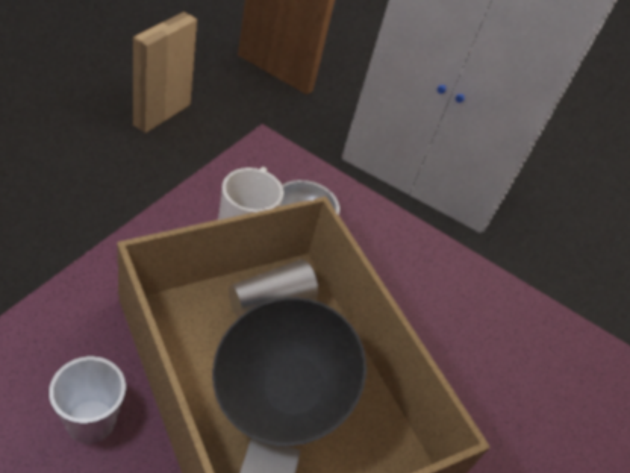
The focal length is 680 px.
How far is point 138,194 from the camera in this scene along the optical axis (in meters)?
2.104

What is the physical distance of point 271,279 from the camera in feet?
3.024

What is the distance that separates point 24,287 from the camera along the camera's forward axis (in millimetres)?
1800

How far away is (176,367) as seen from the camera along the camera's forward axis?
87.2 cm

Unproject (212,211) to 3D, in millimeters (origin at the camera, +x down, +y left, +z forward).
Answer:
(-39, 163, 1070)

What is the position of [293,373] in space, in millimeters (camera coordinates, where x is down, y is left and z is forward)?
(170, 28, 843)

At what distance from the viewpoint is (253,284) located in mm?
914

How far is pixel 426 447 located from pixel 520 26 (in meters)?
1.324

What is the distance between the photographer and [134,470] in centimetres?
77.7

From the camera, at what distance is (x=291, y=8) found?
95.70 inches

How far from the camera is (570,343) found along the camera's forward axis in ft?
3.399

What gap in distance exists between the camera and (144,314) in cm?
77.9

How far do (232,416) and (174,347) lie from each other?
0.159 meters

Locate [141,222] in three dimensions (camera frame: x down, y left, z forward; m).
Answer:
(-0.022, 0.265, 1.026)
